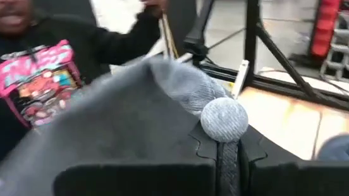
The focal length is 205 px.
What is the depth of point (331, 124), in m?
0.585
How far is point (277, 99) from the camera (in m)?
0.718
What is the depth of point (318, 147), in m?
0.520
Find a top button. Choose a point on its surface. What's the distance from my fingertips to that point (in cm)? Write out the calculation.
Where the fingertips would meet: pixel (217, 117), depth ≈ 10.9 cm
Top button: pixel (223, 119), depth ≈ 7.6 cm
Ahead = object depth − fingertip depth = 7.6 − 10.9 = -3.3 cm
Right of the fingertips ≈ -0.1 cm
Down from the fingertips ≈ -0.5 cm
Distance = √(ahead² + right² + down²) = √((-3.3)² + (-0.1)² + (-0.5)²) = 3.3 cm
